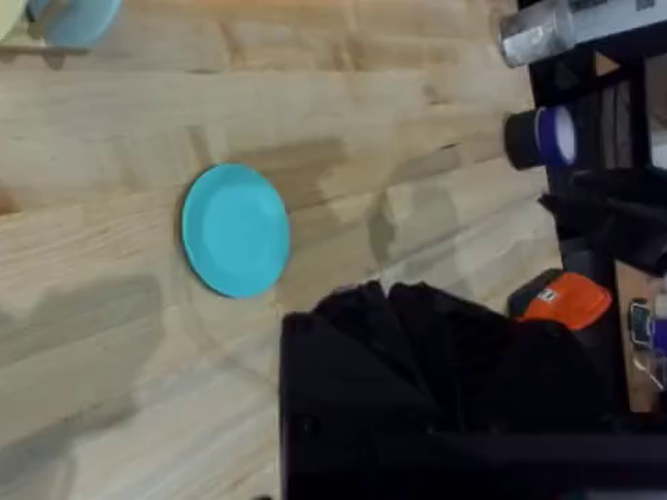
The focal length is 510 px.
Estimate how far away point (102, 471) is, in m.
0.345
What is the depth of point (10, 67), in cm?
32.8
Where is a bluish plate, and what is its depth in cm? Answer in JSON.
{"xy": [77, 29], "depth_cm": 30.0}
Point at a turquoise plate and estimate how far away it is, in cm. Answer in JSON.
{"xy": [235, 220], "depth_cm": 43.4}
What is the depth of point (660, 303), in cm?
189.4
